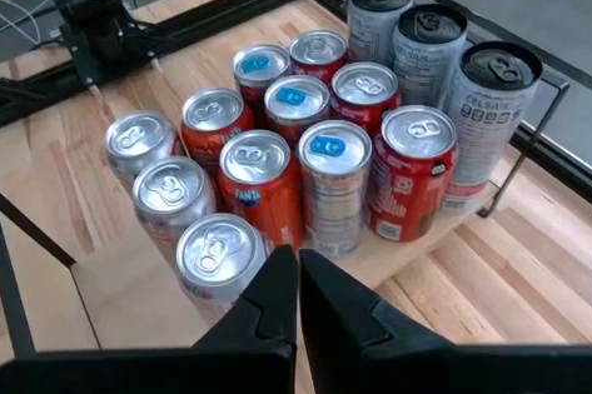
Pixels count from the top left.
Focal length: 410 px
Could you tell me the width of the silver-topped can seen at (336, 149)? Something like 0.047 m.
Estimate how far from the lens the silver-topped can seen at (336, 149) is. Estimated at 0.292 m.
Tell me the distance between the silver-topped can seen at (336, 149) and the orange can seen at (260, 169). They're about 0.057 m apart.
